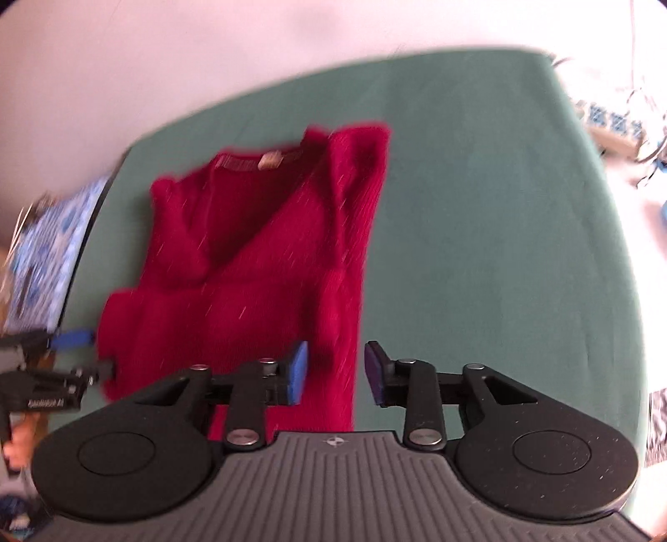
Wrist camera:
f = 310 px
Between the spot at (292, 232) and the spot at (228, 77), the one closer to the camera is the spot at (292, 232).
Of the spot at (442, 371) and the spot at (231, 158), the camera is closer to the spot at (442, 371).
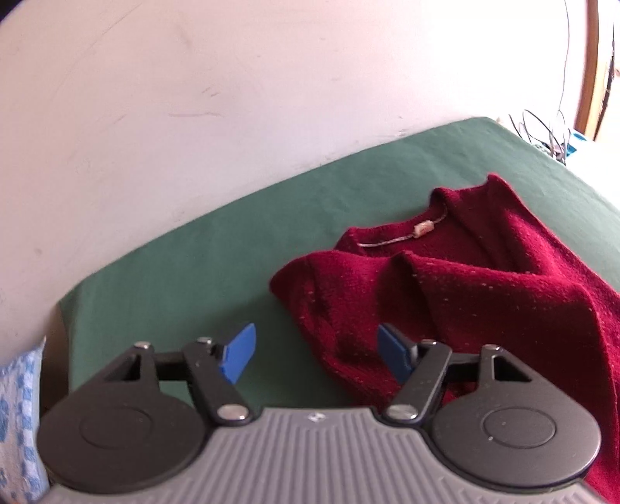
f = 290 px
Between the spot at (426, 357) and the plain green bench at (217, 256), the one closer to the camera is the spot at (426, 357).
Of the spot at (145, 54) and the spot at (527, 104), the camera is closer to the spot at (145, 54).
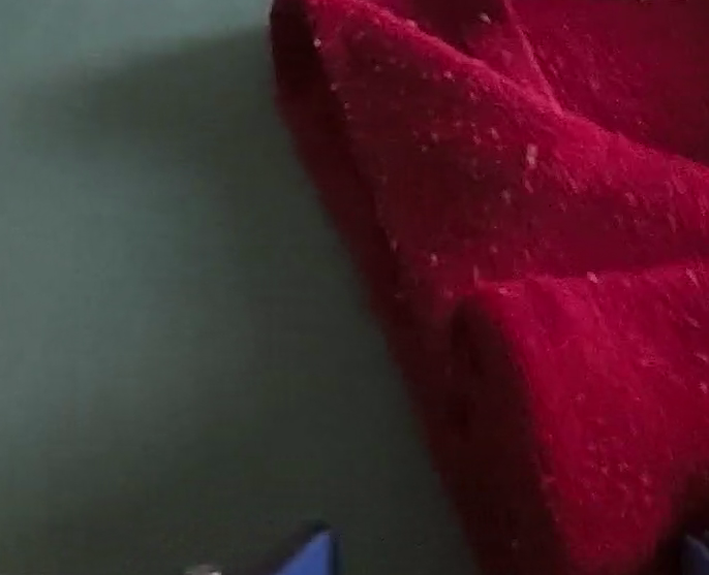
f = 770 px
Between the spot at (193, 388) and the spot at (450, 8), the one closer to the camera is the spot at (193, 388).
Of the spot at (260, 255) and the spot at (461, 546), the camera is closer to the spot at (461, 546).
